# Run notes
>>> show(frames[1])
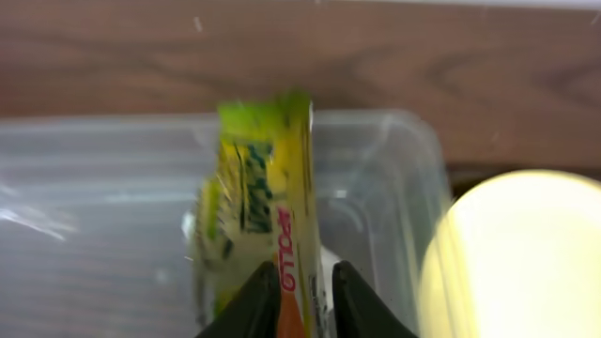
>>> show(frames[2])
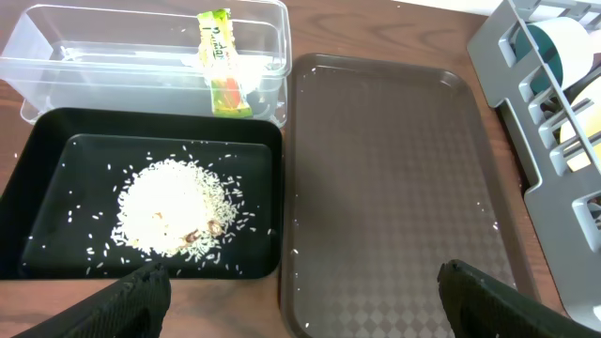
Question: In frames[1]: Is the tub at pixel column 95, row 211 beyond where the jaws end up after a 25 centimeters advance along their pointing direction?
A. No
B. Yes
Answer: A

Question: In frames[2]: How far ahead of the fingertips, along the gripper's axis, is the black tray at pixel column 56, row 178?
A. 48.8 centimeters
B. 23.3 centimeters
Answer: B

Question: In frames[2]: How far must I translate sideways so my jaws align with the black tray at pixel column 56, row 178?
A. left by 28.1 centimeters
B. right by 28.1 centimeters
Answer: A

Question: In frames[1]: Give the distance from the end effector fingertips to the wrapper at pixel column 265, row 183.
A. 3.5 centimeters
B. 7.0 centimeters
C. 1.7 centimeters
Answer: A

